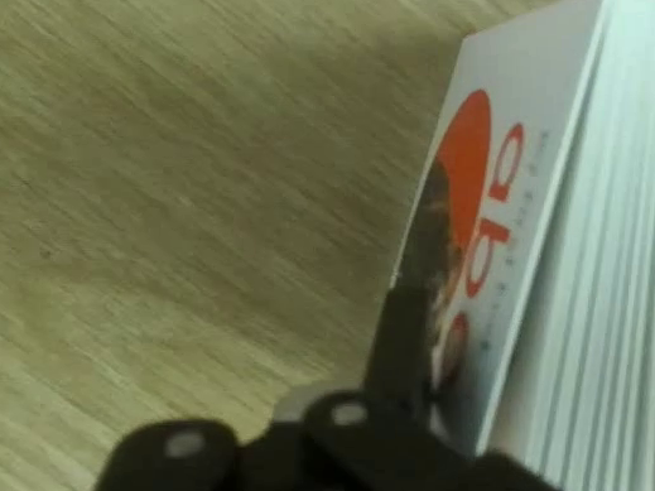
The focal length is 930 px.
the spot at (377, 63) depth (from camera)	21.4 cm
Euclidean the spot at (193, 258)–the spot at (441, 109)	6.5 cm
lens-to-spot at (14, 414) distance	21.9 cm
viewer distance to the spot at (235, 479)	11.1 cm
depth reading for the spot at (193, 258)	21.7 cm
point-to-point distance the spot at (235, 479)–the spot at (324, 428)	1.2 cm
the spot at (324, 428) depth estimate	11.5 cm
